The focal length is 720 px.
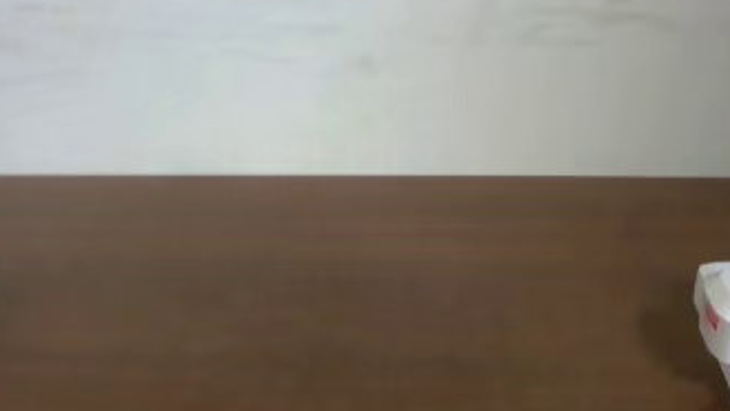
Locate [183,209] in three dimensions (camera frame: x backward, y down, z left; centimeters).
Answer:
(-59.6, 0.5, 14.5)

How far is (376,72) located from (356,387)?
302 millimetres

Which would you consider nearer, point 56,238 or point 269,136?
point 56,238

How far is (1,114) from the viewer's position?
663mm

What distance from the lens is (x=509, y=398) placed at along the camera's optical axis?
1.181 feet

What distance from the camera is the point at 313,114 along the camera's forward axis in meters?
0.622

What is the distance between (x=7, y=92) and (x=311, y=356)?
413 millimetres

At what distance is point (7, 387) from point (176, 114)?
0.299 m

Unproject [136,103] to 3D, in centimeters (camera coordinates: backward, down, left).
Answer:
(-64.1, -8.6, 19.3)

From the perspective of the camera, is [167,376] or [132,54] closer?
[167,376]

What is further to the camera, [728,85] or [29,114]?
[29,114]

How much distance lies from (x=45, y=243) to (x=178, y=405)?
242 mm

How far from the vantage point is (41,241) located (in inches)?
22.11

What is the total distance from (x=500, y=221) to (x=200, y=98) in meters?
0.275

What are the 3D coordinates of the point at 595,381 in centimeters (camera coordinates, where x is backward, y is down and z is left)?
(-36.8, 9.3, -12.3)

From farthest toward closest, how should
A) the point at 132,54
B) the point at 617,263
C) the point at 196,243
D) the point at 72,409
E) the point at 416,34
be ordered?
the point at 132,54
the point at 416,34
the point at 196,243
the point at 617,263
the point at 72,409

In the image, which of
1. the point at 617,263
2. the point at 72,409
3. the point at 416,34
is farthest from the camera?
the point at 416,34

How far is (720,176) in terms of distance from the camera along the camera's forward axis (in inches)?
23.28

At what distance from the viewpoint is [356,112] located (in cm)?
61.6

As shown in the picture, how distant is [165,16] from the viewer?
0.605 meters

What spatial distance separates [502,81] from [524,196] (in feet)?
0.313

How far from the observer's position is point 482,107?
0.599 metres

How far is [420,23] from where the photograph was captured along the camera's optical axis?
577 millimetres
